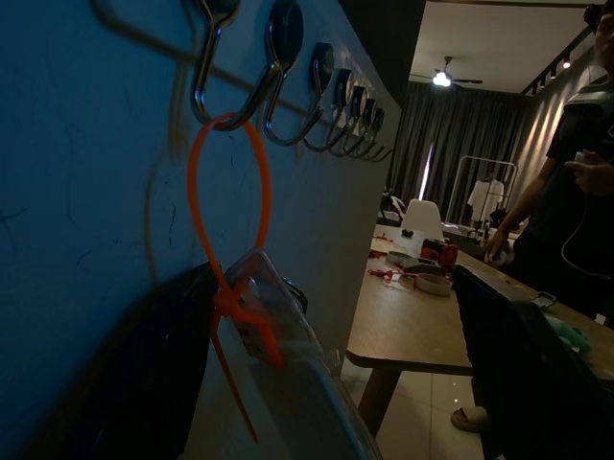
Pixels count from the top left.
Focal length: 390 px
What depth would a depth sensor at the camera report for the spot at pixel (530, 338), in centimeters? Digits only.
=> 7.4
Using depth, how far is the spot at pixel (393, 347) from the spot at pixel (229, 180), in centimeters? Digits only.
=> 56.1
Measure the straight-line distance from the spot at pixel (411, 345) to the spot at pixel (313, 393). I need it in centimeters. Digits only.
=> 59.5
What distance is the spot at pixel (274, 24) from the camera at, in centimeters? Digits only.
=> 11.4
Relative to the spot at pixel (120, 227), how far back does the spot at pixel (229, 180) sit, in centimeters? Digits only.
=> 3.8
For the spot at pixel (393, 347) and the spot at pixel (313, 393), whose distance to the camera is larger?
=> spot at pixel (393, 347)
